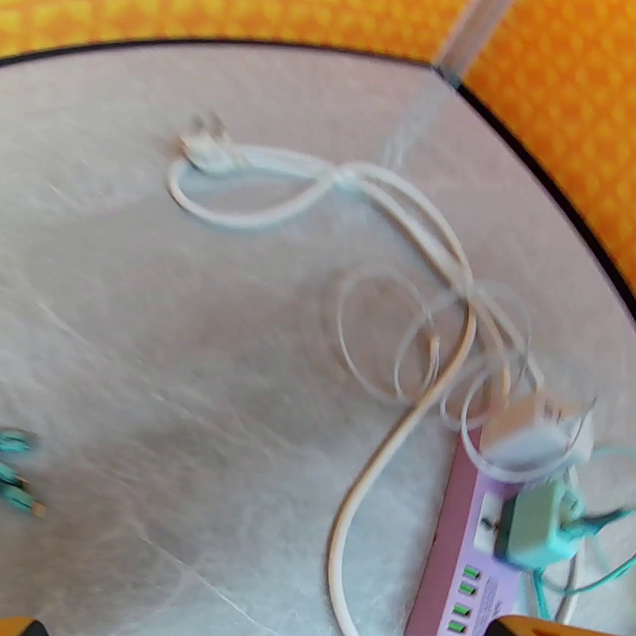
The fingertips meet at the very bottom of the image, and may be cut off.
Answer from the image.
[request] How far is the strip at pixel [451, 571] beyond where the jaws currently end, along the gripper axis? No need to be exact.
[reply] 10 centimetres
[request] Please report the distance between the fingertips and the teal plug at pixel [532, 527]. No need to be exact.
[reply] 20 centimetres
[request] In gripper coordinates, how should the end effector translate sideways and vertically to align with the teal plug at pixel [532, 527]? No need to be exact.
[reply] 15 centimetres right, then 8 centimetres down
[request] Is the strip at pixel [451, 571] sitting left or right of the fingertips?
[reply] right
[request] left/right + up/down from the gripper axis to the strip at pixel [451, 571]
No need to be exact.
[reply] 11 centimetres right, then 11 centimetres down
